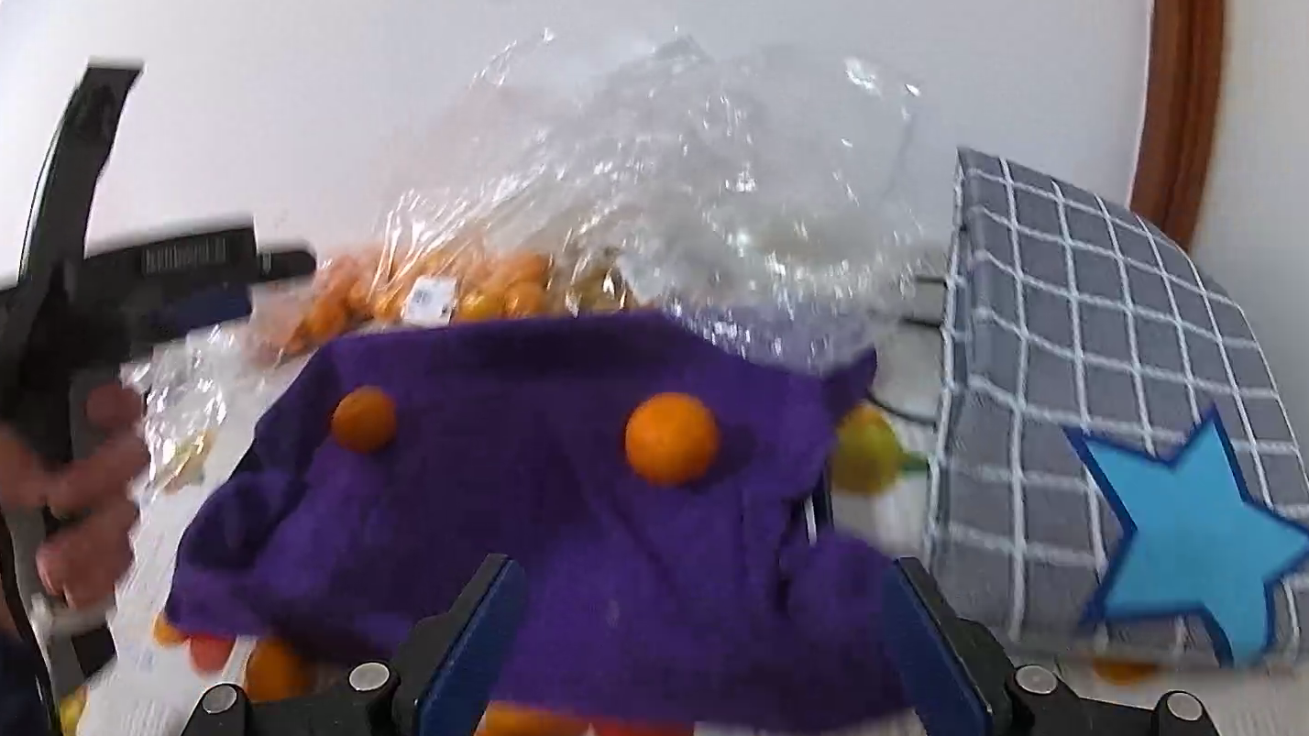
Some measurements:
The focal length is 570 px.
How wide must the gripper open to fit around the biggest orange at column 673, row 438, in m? 0.043 m.
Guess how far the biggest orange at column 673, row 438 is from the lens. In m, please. 0.247 m.
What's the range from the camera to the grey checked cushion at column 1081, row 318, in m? 0.271 m.
